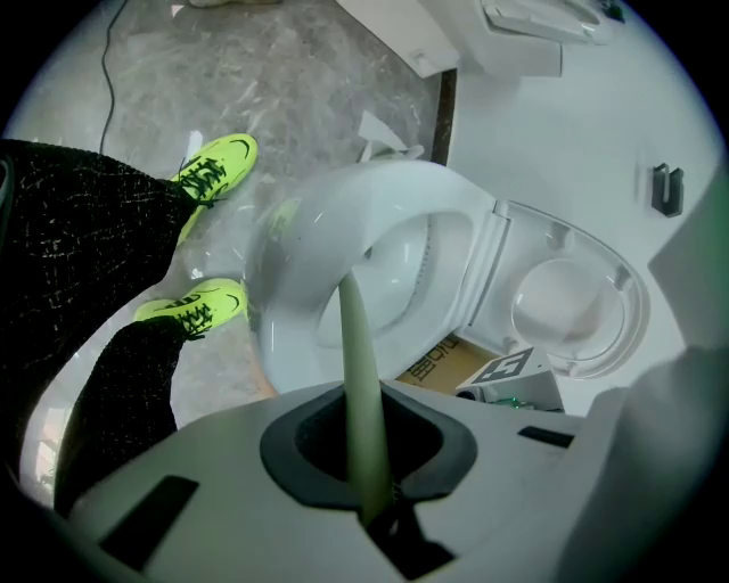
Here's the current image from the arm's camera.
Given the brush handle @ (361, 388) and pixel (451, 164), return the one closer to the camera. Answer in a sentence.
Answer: Comparing how far the brush handle @ (361, 388) and pixel (451, 164) are from the camera, the nearer is the brush handle @ (361, 388).
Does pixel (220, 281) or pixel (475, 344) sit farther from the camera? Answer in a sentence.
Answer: Of pixel (220, 281) and pixel (475, 344), the one sitting further away is pixel (475, 344).
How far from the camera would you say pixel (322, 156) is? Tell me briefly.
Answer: Looking through the camera, pixel (322, 156) is about 45 centimeters away.
